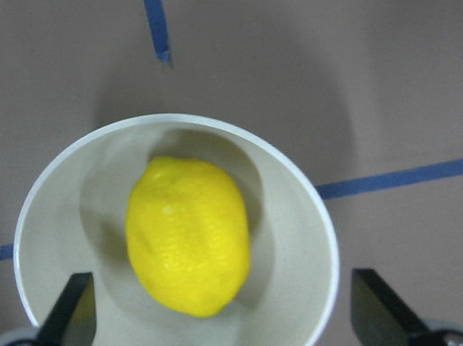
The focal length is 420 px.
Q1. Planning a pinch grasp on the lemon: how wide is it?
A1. roughly 62mm

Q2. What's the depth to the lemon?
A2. Estimated at 199mm.

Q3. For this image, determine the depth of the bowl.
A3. Approximately 232mm.

